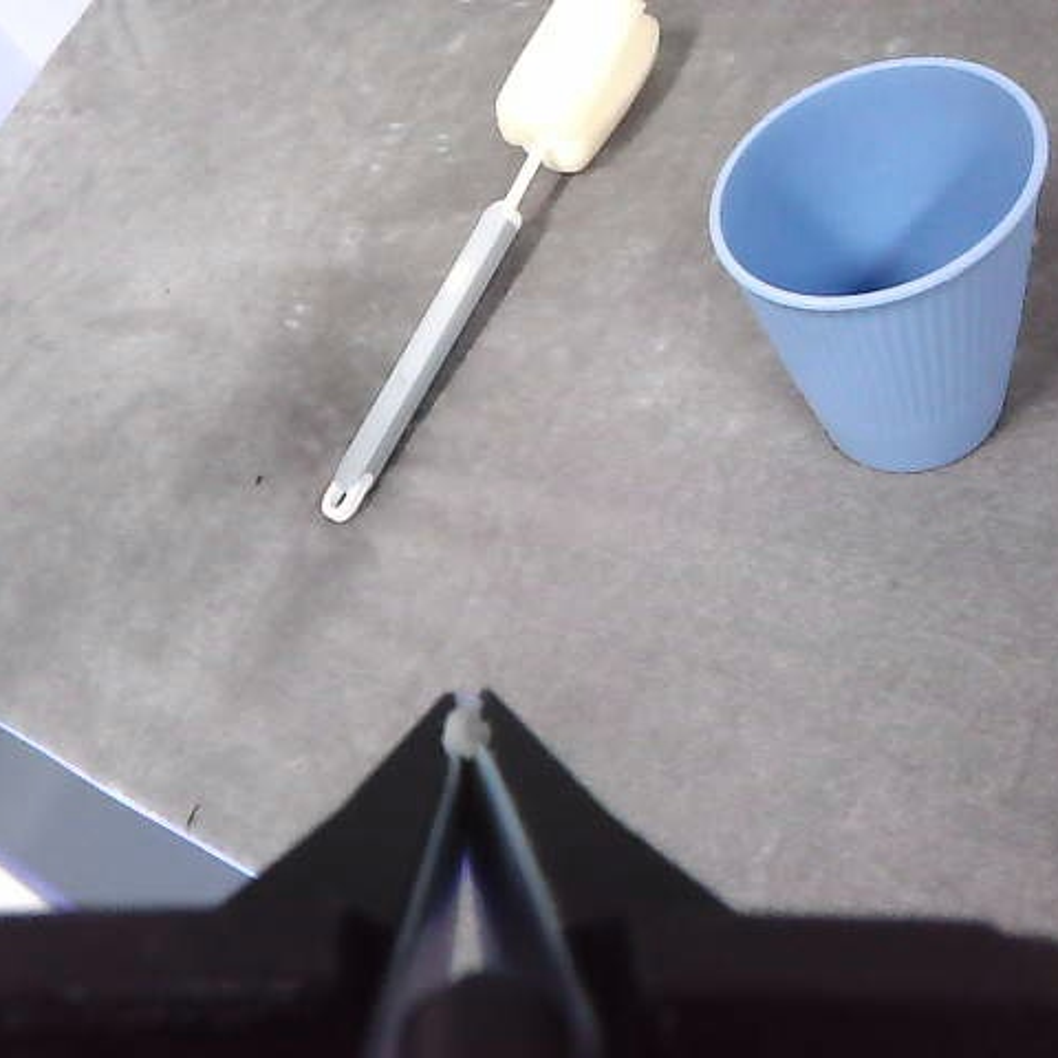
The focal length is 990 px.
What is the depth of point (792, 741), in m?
0.31
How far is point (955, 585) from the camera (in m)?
0.31
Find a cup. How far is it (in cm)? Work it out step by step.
Pixel: (876, 203)
Edges: (834, 441), (899, 61)
Span in the image = √((899 - 834)² + (441 - 61)²) = 386 px
Physical span ≈ 11.2 cm
Distance = focal length · physical span / span in the image = 990 · 11.2 / 386 = 28.7 cm
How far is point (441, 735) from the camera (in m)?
0.12
